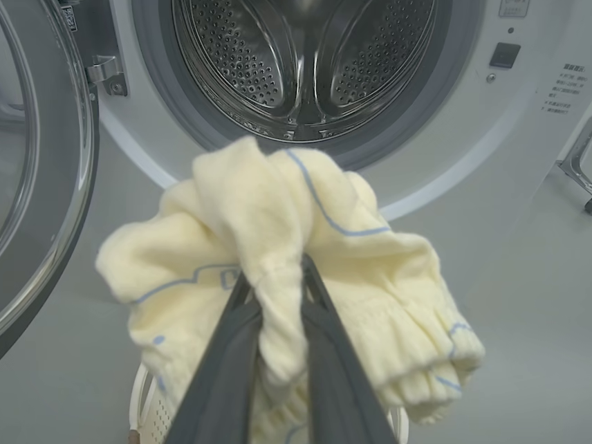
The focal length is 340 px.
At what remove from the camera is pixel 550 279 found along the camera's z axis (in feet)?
2.52

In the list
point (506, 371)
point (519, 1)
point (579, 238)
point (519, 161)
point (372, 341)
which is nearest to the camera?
point (372, 341)

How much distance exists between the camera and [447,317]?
0.11 m

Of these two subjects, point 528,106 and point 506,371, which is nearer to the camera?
point 528,106

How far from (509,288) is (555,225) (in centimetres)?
33.0

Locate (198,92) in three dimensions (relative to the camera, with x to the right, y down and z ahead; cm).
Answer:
(-11.0, -14.5, 37.1)

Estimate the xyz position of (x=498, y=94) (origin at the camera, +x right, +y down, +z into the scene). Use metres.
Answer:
(0.199, -0.126, 0.340)

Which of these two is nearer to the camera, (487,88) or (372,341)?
(372,341)

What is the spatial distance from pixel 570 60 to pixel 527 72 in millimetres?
33

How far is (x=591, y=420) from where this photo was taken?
0.54 metres

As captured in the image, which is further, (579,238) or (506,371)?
(579,238)

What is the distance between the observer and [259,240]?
0.301 ft

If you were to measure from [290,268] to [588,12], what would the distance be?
359 mm

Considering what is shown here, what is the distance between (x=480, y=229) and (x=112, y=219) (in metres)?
0.49

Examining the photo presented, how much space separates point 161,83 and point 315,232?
32.4cm

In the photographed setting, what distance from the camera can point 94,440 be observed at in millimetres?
440

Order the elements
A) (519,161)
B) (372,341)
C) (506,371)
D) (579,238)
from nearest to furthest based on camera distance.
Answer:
(372,341), (519,161), (506,371), (579,238)

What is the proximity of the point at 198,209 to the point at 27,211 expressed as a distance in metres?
0.23

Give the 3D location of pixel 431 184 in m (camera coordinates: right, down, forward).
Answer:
(0.157, -0.044, 0.408)

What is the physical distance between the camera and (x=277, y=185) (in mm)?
94

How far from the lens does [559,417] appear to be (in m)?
0.54

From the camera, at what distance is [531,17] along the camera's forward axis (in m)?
0.30

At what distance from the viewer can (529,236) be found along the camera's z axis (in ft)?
2.88
